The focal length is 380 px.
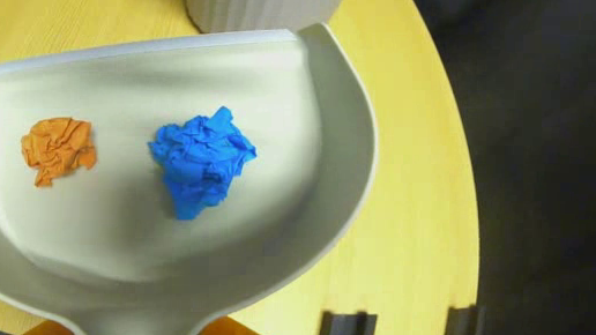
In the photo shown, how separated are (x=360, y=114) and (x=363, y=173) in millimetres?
29

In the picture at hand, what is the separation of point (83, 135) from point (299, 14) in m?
0.169

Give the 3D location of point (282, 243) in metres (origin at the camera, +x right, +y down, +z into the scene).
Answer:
(-0.005, 0.036, 0.154)

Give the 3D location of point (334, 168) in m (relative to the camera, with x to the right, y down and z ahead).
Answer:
(0.016, 0.000, 0.163)

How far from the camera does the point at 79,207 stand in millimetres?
147

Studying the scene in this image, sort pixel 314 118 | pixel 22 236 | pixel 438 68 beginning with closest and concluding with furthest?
pixel 22 236 → pixel 314 118 → pixel 438 68

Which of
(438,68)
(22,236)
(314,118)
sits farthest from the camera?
(438,68)

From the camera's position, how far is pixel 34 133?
0.146 m

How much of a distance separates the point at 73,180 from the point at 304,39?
0.144m

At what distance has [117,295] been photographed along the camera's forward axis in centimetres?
13.1

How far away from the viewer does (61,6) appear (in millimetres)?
241

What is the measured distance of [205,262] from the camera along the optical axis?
155 millimetres

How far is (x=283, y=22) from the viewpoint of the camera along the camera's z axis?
241 millimetres

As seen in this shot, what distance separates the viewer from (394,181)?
273mm

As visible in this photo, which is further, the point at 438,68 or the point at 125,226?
the point at 438,68

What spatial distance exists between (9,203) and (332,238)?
0.146 metres

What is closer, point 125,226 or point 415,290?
point 125,226

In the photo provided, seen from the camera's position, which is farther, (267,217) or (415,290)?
(415,290)

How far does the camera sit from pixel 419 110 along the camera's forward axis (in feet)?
1.030

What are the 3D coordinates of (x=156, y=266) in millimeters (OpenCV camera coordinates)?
(-59, 51, 150)

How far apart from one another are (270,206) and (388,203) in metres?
0.124

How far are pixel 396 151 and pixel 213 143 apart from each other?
0.168 meters

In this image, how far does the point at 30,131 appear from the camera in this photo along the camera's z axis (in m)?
0.147
